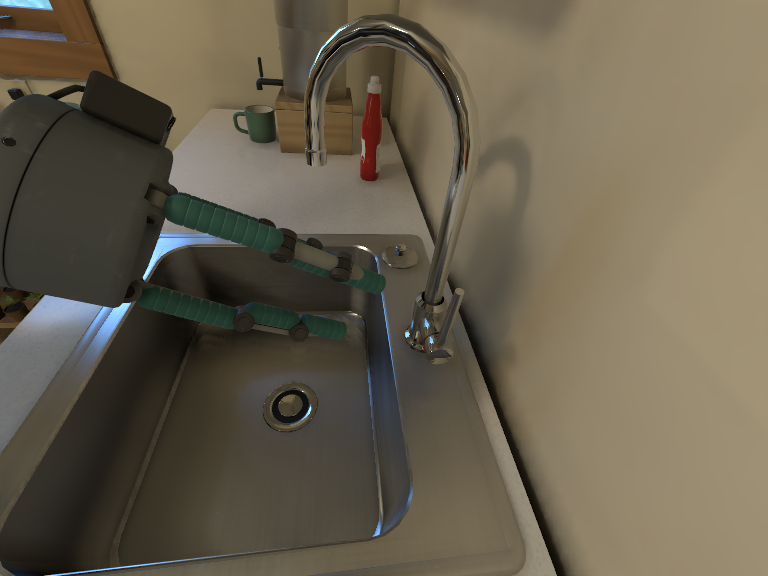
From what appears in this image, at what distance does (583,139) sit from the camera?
28.6 cm

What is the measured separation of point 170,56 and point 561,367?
1.42 metres

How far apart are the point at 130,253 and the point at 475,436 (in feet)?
1.22

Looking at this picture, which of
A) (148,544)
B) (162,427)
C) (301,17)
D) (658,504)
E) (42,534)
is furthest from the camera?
(301,17)

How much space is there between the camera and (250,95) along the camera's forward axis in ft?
3.91

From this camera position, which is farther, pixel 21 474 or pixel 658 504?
pixel 21 474

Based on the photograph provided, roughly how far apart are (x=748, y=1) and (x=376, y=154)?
0.70 m

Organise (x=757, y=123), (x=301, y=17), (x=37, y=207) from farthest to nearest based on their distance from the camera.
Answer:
(x=301, y=17)
(x=757, y=123)
(x=37, y=207)

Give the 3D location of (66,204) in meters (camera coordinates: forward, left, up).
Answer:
(0.149, 0.140, 0.037)

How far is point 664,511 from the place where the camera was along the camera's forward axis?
21.9 cm

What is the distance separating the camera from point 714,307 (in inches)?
7.42

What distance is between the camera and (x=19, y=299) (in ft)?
4.13

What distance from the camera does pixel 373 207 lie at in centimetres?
76.6

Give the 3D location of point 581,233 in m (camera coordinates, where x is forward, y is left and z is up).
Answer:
(0.290, -0.169, 0.047)

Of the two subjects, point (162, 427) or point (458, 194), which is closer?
point (458, 194)

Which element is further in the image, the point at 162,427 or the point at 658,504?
the point at 162,427

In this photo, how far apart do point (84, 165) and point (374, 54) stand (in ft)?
4.08

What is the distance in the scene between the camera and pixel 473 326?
0.53m

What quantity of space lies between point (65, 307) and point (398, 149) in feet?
3.12

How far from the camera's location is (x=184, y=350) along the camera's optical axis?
25.04 inches

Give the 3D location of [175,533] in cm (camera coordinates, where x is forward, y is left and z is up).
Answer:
(44.0, 27.1, -32.0)

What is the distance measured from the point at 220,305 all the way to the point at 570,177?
0.31 m

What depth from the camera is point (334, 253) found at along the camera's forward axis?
9.14 inches
